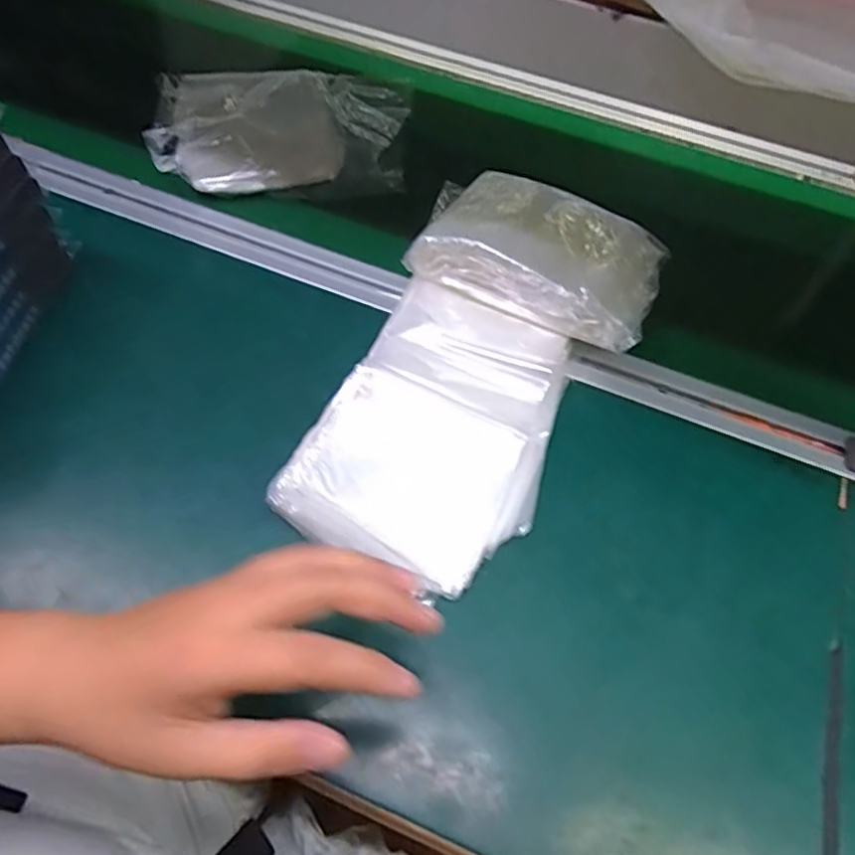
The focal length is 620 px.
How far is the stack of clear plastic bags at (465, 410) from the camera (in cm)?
42.7
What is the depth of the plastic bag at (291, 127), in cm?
55.2
